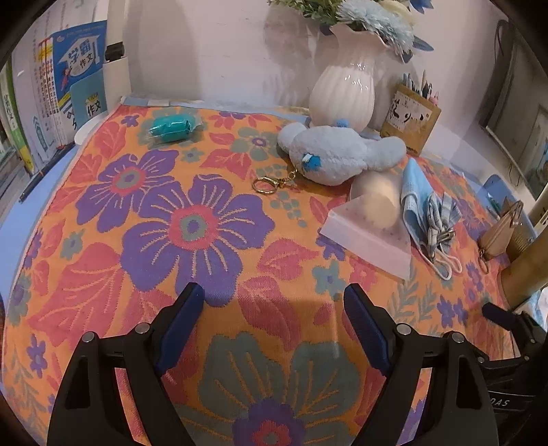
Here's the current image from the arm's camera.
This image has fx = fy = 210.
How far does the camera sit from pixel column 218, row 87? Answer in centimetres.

Approximately 30.7 cm.

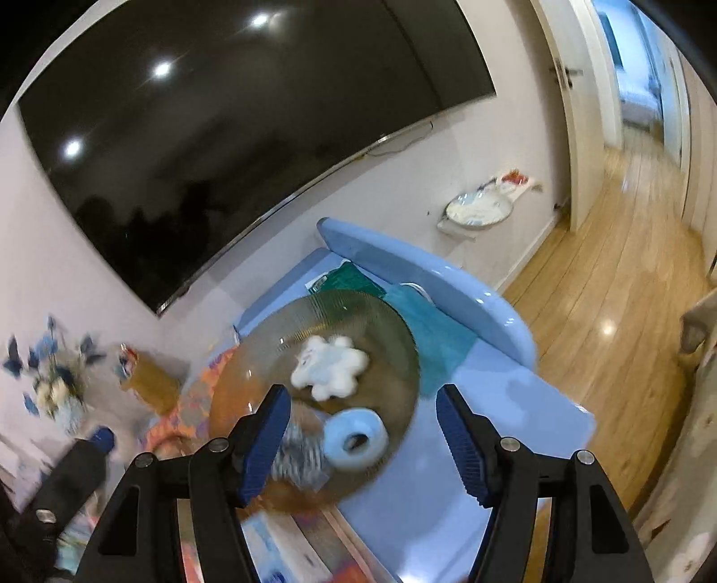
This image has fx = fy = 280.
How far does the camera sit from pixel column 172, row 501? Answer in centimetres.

Approximately 5.5 cm.

